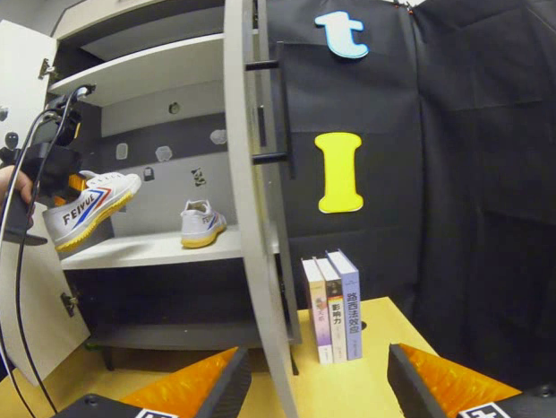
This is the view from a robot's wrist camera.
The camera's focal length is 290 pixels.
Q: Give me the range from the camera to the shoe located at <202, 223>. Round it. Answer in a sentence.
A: From where the picture was taken, the shoe located at <202, 223> is about 20 in away.
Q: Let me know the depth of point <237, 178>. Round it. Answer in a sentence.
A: Looking through the camera, point <237, 178> is about 8 in away.
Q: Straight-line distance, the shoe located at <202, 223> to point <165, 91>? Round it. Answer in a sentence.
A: Going straight from the shoe located at <202, 223> to point <165, 91> covers 19 in.
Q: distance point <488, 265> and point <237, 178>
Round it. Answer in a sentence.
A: The real-world distance between point <488, 265> and point <237, 178> is approximately 35 in.
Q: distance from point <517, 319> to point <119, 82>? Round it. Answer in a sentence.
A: Point <517, 319> and point <119, 82> are 53 in apart.
